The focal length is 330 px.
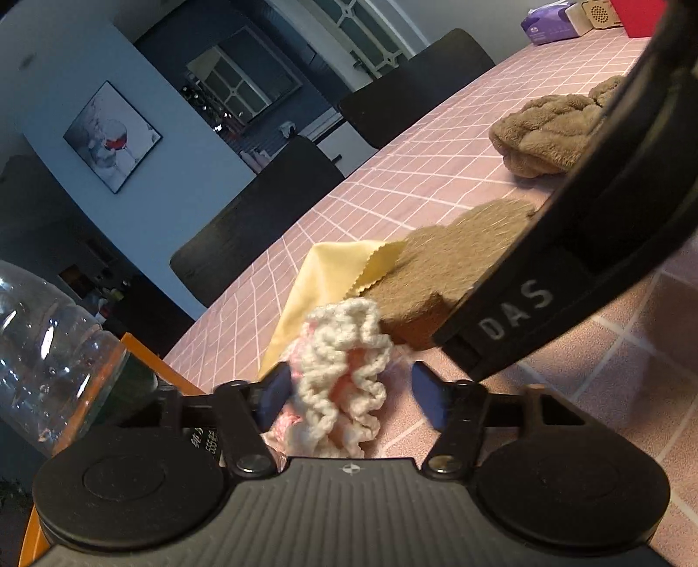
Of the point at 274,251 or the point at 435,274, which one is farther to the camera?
the point at 274,251

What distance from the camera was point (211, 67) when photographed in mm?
1792

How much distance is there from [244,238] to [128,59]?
174.9 cm

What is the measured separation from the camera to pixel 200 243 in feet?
2.085

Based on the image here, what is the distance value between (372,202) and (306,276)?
0.766 feet

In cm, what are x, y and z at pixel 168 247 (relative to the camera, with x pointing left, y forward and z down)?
(109.3, 169.9, -25.8)

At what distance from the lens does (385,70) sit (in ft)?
4.874

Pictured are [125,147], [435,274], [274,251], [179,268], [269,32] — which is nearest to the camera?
[435,274]

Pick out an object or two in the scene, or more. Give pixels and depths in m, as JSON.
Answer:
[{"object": "white-and-pink crocheted ruffle", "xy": [345, 371], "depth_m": 0.139}]

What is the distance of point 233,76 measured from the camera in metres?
1.877

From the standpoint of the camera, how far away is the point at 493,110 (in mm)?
378

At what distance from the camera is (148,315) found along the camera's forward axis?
2.796m

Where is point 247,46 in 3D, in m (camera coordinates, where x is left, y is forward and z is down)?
(0.777, 1.806, -1.809)

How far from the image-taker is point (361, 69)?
1.627m

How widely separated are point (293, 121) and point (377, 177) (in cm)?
206.6

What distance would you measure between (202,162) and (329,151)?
750mm

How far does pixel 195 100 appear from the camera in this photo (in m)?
1.681

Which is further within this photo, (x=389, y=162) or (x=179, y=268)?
(x=179, y=268)
